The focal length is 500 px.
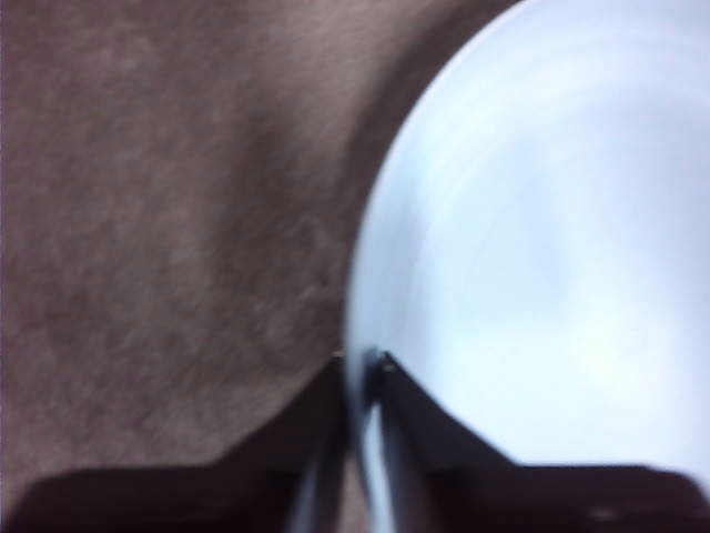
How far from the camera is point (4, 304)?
0.421 feet

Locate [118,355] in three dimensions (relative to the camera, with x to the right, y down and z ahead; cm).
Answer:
(-6.5, 2.4, 13.5)

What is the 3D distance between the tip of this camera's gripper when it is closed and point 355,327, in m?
0.012

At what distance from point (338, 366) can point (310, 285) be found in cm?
3.4

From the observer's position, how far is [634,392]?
0.162m

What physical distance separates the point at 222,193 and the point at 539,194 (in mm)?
95

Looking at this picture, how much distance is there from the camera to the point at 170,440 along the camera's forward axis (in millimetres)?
138

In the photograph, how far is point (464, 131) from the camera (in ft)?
0.479

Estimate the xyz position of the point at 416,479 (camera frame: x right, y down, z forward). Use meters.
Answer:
(0.009, 0.036, 0.086)

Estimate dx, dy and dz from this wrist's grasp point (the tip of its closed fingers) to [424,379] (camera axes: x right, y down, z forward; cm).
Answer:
(1.8, 0.6, 1.4)

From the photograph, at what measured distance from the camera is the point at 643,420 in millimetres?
162

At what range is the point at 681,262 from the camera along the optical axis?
165 mm

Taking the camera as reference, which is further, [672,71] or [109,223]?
[672,71]

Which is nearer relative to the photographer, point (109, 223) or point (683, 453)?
point (109, 223)

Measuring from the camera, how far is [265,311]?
143 mm

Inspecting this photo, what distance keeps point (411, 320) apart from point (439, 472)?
0.242 feet

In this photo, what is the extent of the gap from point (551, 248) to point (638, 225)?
31mm

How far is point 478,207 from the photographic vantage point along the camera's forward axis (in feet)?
0.495

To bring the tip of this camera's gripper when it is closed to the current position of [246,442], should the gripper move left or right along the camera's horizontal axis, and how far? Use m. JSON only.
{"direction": "left", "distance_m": 0.020}

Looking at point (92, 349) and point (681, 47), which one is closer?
point (92, 349)

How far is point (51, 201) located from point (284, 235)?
60mm

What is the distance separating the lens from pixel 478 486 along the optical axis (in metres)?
0.055

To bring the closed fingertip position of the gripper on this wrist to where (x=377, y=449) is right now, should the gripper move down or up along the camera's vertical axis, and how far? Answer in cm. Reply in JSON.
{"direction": "down", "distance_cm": 1.8}

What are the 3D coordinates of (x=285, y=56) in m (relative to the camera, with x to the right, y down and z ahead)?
(-0.022, -0.060, 0.143)

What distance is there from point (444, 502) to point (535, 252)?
0.337 feet
